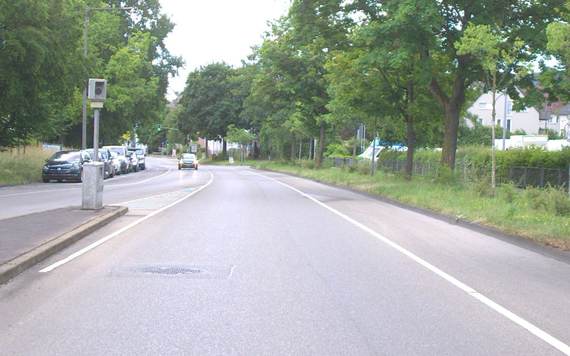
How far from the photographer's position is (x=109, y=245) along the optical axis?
61.8 ft

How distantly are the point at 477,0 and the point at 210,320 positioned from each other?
3312 cm

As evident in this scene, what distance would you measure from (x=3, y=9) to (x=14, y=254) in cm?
3956

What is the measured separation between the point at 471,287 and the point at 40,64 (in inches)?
2156

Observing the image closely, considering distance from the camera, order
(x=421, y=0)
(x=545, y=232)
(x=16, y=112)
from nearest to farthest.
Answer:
(x=545, y=232) < (x=421, y=0) < (x=16, y=112)

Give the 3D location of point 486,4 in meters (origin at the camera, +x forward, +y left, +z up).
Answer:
(40.11, -6.39, 5.48)

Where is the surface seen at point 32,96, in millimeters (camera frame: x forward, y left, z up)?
(66766, 13354, 4280)

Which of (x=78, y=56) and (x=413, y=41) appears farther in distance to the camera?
(x=78, y=56)

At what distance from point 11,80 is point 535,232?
51.2 metres

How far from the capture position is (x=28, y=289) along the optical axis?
43.8 feet

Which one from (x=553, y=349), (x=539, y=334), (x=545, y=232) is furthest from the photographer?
(x=545, y=232)

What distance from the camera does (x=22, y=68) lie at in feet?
216

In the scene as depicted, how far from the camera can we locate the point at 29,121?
69.9m

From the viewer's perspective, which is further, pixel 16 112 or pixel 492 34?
pixel 16 112

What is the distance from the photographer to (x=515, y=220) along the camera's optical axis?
2249 cm

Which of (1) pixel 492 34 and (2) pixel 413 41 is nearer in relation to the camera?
(1) pixel 492 34

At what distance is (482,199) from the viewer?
98.6 ft

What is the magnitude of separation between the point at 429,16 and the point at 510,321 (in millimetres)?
27035

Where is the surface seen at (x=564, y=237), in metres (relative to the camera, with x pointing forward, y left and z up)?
(19.39, -4.28, -0.91)

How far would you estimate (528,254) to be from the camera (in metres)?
18.6

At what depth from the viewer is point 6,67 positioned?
66584 millimetres

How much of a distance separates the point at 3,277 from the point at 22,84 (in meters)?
53.7

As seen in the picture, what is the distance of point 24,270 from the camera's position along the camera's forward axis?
1428 centimetres
